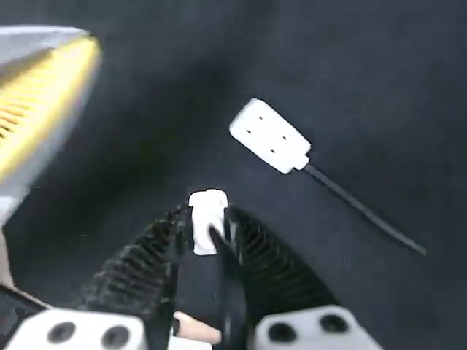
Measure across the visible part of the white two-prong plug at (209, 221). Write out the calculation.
True size ~ 1.2 cm
Edge pixels: (192, 223), (224, 221)
Size in pixels = sqrt((224 - 192)**2 + (223 - 221)**2) = 32 px
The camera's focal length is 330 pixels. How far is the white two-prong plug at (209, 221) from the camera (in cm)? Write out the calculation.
Distance from the camera = focal length * true size / size in pixels = 330 * 1.2 / 32 = 12.4 cm
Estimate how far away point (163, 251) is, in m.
0.102
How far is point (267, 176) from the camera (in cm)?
24.8
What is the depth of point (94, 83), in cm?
23.3
